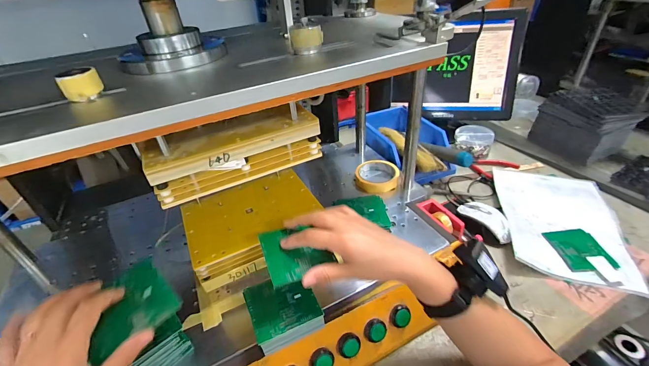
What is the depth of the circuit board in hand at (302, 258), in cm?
38.0
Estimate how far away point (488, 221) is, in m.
0.60
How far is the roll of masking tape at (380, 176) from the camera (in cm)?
64.8
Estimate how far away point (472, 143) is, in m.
0.82
